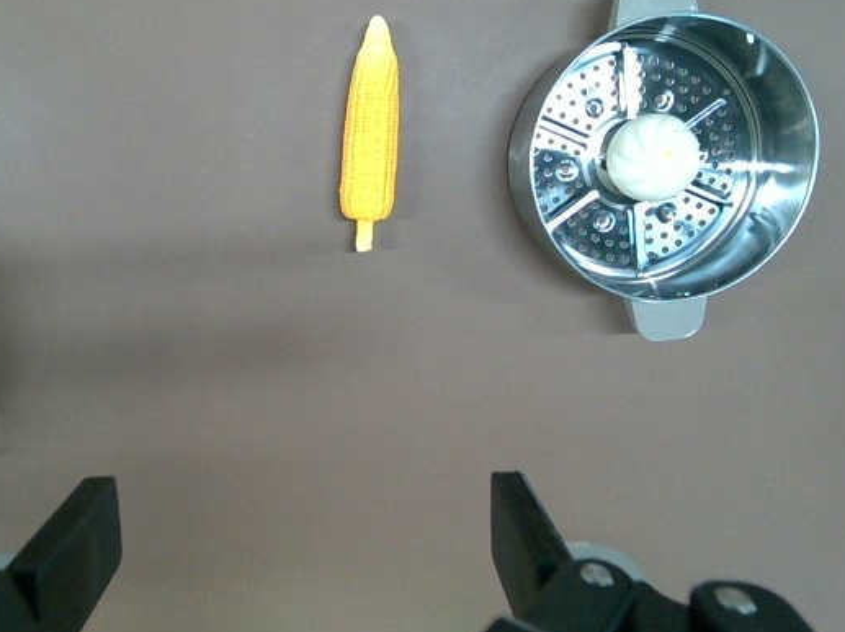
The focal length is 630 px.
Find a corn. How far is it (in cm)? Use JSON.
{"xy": [371, 137], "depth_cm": 55.1}
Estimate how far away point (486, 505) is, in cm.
64.1
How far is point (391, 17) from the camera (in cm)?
57.4
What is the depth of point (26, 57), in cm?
58.5
